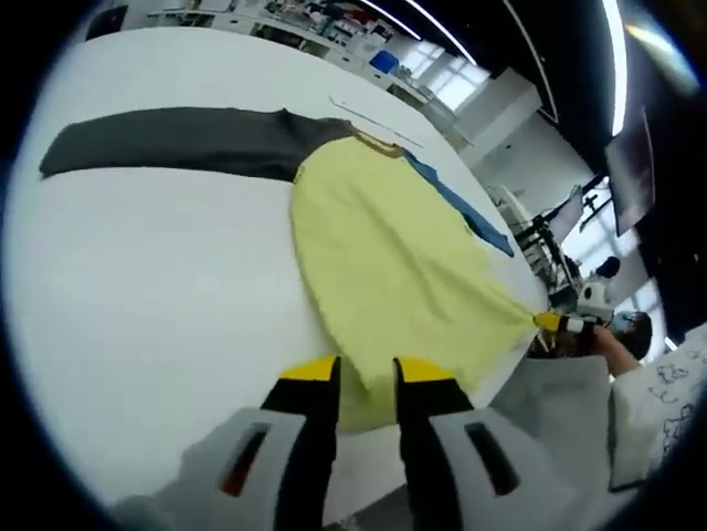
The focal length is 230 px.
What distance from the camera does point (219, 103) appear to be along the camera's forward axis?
0.700 feet

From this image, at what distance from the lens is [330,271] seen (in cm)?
18.5

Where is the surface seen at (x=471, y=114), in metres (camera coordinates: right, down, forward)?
(2.133, -2.890, 3.635)

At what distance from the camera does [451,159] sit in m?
0.770

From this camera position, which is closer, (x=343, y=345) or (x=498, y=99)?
(x=343, y=345)

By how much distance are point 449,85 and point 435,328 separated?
21.489ft

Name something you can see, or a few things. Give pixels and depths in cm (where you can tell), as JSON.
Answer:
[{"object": "garment", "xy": [387, 266], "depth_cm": 22.8}, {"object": "dark grey sleeve", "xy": [166, 141]}, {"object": "white tabletop", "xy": [144, 299]}]

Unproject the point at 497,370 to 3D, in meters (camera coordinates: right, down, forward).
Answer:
(0.184, 0.152, 0.257)

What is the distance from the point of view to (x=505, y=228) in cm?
74.1

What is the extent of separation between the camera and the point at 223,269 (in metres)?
0.134

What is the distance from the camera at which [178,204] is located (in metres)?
0.131

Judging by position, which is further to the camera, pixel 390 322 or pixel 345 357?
pixel 390 322

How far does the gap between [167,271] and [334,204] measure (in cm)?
16.7

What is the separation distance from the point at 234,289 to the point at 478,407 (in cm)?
26.7

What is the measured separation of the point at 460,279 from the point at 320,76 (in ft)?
2.095

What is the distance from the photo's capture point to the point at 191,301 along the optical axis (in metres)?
0.111

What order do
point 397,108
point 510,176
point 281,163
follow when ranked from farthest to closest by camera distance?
point 510,176, point 397,108, point 281,163

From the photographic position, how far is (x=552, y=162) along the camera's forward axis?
338.6cm
